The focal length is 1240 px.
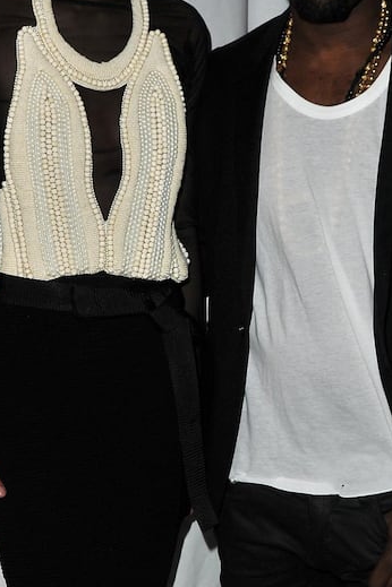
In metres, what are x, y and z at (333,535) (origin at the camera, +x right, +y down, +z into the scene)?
(0.19, 0.34, 1.72)

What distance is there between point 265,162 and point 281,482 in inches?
17.9

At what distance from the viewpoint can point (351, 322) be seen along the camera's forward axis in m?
1.70

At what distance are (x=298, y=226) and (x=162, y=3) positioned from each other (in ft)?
1.33

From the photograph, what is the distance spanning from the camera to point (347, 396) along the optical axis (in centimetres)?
172

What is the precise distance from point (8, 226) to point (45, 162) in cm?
10

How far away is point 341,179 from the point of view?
5.52ft

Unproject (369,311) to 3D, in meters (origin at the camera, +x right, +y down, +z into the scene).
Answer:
(0.24, 0.03, 1.70)

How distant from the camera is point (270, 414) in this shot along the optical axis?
5.86 feet

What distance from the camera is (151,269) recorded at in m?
1.74

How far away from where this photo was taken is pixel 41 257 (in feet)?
5.56

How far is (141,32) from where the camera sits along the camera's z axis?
5.83 ft

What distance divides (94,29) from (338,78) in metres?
0.34

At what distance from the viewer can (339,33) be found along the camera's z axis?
1.72 m

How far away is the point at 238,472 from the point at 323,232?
1.26ft

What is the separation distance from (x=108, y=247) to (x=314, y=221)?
0.93ft

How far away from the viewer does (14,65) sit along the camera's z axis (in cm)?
170

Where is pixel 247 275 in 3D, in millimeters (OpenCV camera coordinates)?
(72, -25, 1748)
